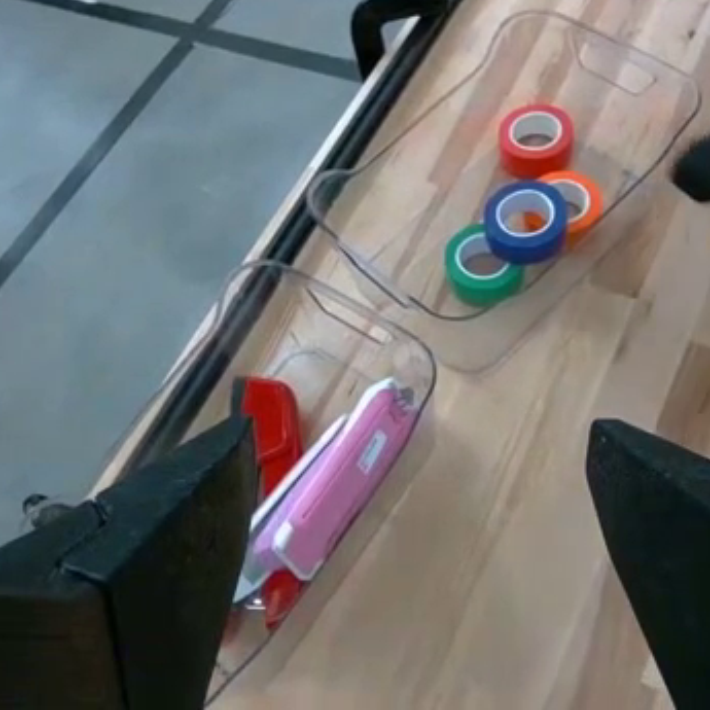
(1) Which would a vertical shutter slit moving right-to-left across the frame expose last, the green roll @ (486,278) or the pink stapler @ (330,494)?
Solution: The pink stapler.
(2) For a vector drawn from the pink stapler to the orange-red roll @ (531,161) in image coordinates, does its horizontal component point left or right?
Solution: Right.
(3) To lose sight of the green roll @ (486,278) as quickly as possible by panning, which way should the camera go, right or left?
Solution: Left.
